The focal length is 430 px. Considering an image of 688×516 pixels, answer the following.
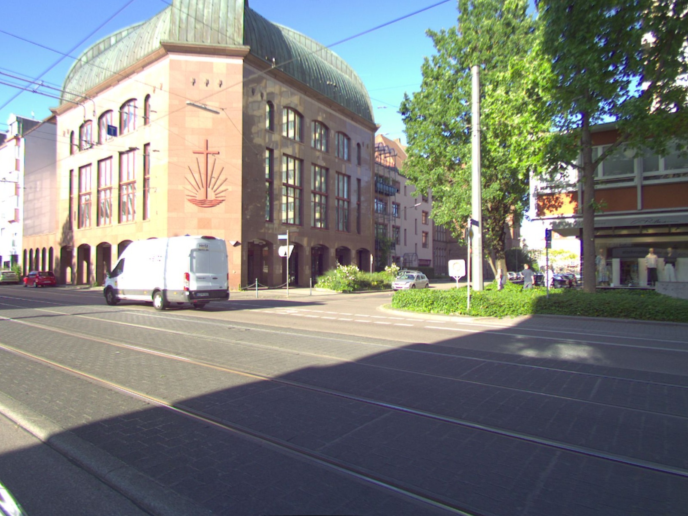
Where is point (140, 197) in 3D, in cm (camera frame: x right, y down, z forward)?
(-1484, -428, 3038)

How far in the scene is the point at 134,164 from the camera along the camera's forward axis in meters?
31.7

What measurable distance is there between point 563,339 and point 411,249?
56400 millimetres

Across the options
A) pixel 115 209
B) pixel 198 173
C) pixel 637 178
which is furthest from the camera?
pixel 115 209

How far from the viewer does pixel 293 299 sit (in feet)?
77.5

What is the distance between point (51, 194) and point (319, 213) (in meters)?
33.3

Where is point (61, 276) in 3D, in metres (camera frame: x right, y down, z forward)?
(-26.58, 1.71, 38.80)

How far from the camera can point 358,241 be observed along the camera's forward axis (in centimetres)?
4243

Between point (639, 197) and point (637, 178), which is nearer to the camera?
point (639, 197)

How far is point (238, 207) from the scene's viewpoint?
28.9 meters

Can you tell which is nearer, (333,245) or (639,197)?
(639,197)

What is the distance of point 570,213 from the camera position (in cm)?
2122

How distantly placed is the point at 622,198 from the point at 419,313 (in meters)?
11.7

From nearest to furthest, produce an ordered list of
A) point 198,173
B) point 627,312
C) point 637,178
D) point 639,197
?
point 627,312
point 639,197
point 637,178
point 198,173

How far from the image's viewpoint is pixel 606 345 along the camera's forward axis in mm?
9269

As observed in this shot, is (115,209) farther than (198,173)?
Yes

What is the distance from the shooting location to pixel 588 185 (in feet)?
68.8

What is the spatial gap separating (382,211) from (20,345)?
50.0m

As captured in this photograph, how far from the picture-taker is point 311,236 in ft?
118

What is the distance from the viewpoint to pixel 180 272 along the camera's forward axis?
14742 mm

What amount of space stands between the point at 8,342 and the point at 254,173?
23.8 m

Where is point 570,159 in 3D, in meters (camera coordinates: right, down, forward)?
(8.35, -3.53, 16.41)

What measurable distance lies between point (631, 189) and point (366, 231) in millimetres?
26235
